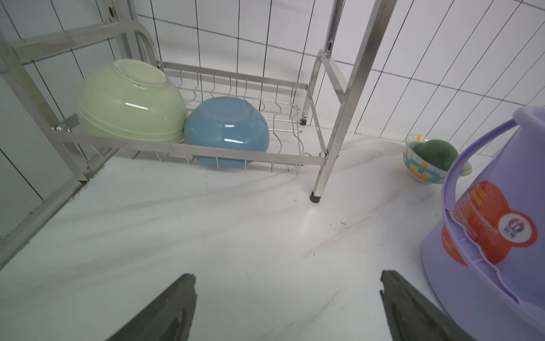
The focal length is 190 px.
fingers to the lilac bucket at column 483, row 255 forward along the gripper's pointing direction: 0.043 meters
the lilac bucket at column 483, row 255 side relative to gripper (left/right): right
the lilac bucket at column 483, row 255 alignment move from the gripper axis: 0.163 meters right; 0.036 meters down
